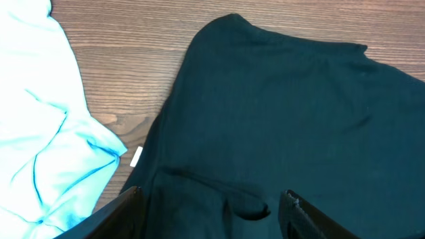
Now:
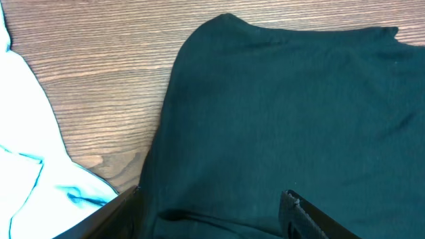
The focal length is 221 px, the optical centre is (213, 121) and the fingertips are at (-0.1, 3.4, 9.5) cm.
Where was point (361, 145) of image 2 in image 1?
[328, 135]
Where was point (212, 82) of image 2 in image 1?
[216, 68]
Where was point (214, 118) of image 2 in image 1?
[215, 98]
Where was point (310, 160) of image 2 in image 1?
[286, 142]
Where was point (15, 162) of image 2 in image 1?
[44, 110]
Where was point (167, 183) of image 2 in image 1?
[169, 144]
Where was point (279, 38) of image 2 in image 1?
[274, 40]
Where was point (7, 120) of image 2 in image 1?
[40, 74]
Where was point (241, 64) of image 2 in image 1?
[241, 57]
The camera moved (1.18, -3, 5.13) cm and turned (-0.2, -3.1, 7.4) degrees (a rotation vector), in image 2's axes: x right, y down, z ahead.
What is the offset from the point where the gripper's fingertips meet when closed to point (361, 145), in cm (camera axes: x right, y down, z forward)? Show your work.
Match in image 1: (328, 135)
Lens distortion: small
Corrected for the turn = (328, 135) rotated by (0.2, 3.1, -7.4) degrees = (344, 118)
Disparity in y = 118 - 145 = -27 px
Pixels from centre = 118 - 121 = -3 px
Depth = (focal length * move down - pixels from centre * move ahead) / disparity = (221 * (-3) - (-3) * 5.13) / (-27) = (-663 - (-15.39)) / (-27) = -647.61 / (-27) = 24.0 cm
Right of the camera: about 16.3 cm
Down from the camera: about 2.7 cm
Offset = (right, down, depth) - fingertips = (16.3, 2.7, 24.0) - (-0.1, 3.4, 9.5) = (16.4, -0.7, 14.5) cm
Between the fingers? no
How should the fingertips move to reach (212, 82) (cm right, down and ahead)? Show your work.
Match in image 1: (216, 68)
Lens distortion: small
Corrected for the turn = (216, 68) rotated by (0.2, 3.1, -7.4) degrees = (221, 66)
Disparity in y = 66 - 82 = -16 px
Pixels from centre = 66 - 121 = -55 px
Depth = (focal length * move down - pixels from centre * move ahead) / disparity = (221 * (-3) - (-55) * 5.13) / (-16) = (-663 - (-282.15)) / (-16) = -380.85 / (-16) = 23.8 cm
Right of the camera = (x - centre x) * depth / focal length = (212 - 213) * 23.8 / 221 = -0.1 cm
Down from the camera = (y - centre y) * depth / focal length = (82 - 121) * 23.8 / 221 = -4.2 cm
Offset = (right, down, depth) - fingertips = (-0.1, -4.2, 23.8) - (-0.1, 3.4, 9.5) = (0.0, -7.6, 14.3) cm
Between the fingers? no
